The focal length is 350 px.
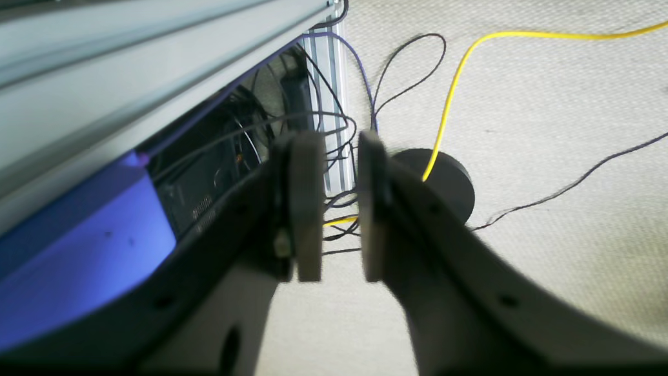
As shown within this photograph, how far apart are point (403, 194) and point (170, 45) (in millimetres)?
159

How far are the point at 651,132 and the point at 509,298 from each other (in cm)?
74.8

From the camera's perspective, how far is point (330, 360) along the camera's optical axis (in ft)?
3.866

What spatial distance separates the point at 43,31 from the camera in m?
0.125

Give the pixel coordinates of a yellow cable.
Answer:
(459,72)

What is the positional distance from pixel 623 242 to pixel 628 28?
43.6cm

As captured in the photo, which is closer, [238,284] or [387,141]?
[238,284]

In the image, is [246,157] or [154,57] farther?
[246,157]

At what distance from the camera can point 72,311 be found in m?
0.124

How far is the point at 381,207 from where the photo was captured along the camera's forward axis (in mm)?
92

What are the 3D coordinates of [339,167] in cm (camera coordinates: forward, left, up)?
(71.9, -1.0, 4.3)

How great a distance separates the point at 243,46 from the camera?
10.41 inches

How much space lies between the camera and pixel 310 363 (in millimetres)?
1211

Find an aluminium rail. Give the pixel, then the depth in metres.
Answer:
(118,39), 0.156 metres

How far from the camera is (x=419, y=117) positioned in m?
0.653

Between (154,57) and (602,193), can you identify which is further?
(602,193)

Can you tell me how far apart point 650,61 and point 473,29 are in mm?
276

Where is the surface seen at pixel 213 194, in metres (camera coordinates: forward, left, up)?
(0.594, 0.202, -0.010)

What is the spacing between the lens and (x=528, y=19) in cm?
53.2
